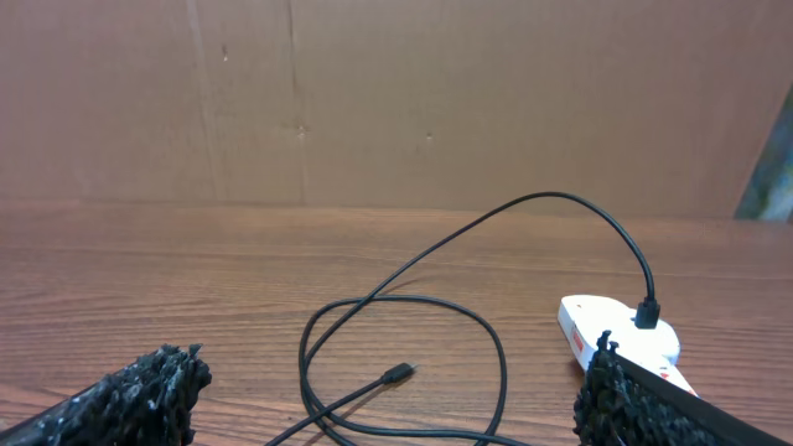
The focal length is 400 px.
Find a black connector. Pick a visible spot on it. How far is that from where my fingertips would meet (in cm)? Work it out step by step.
Where the fingertips would meet: at (392, 369), depth ≈ 9.5 cm
Black connector: at (648, 310), depth ≈ 28.8 cm
Ahead = object depth − fingertip depth = 28.8 − 9.5 = 19.3 cm
Right of the fingertips ≈ 18.5 cm
Down from the fingertips ≈ 2.9 cm
Distance = √(ahead² + right² + down²) = √(19.3² + 18.5² + 2.9²) = 26.9 cm
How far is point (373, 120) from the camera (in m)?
0.59
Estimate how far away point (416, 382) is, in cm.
32.4
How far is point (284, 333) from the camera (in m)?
0.37
